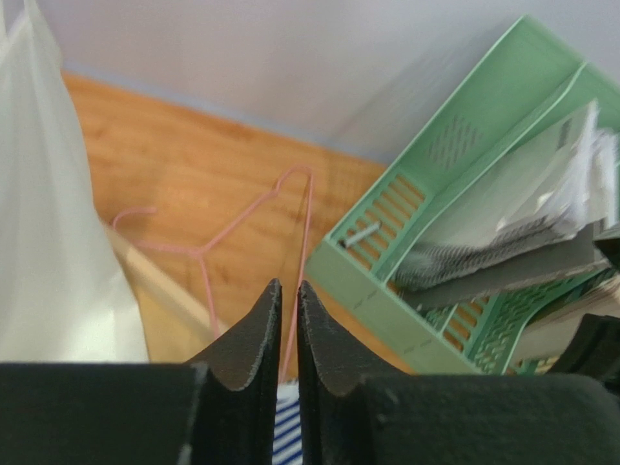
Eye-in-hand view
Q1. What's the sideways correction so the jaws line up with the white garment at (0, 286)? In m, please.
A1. left 0.18m

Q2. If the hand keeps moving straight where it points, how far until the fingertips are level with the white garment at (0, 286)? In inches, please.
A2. 2in

